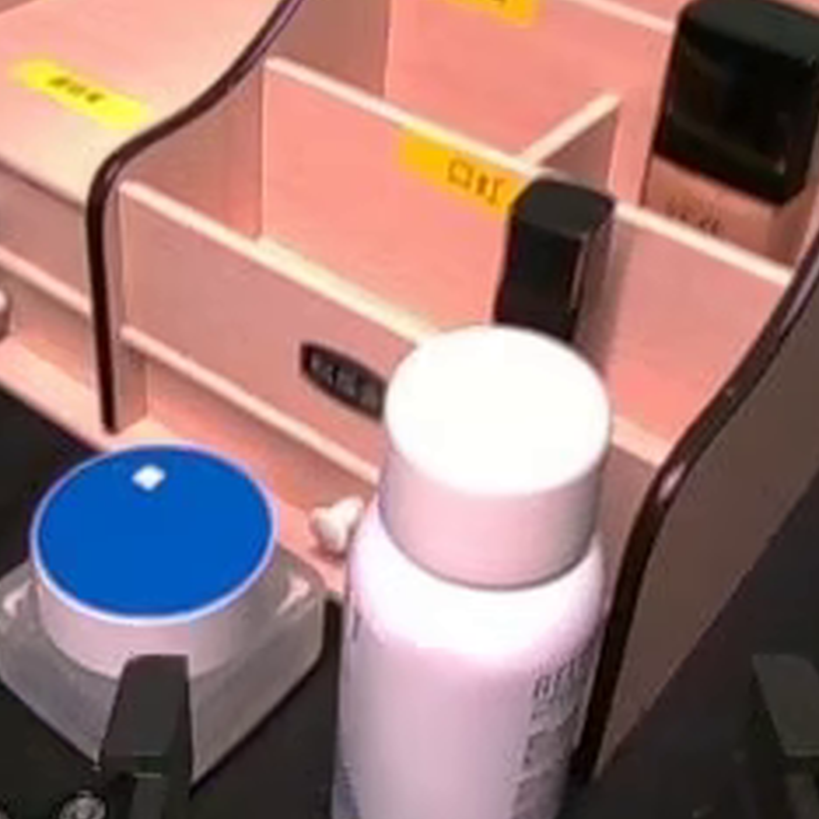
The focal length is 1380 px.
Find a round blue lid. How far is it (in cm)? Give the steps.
Pixel: (145, 533)
Endpoints: (33, 532), (271, 532)
Size in the image = 271 − 33 = 238 px
Physical size ≈ 5.2 cm
Distance = focal length × physical size ÷ size in the image = 1380 × 5.2 ÷ 238 = 30.2 cm
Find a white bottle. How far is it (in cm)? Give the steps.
Pixel: (477, 575)
Endpoints: (343, 645), (594, 664)
Size in the image = √((594 − 343)² + (664 − 645)²) = 252 px
Physical size ≈ 4.2 cm
Distance = focal length × physical size ÷ size in the image = 1380 × 4.2 ÷ 252 = 23.0 cm
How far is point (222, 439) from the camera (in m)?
0.383
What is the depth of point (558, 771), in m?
0.246
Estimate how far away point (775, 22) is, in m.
0.325
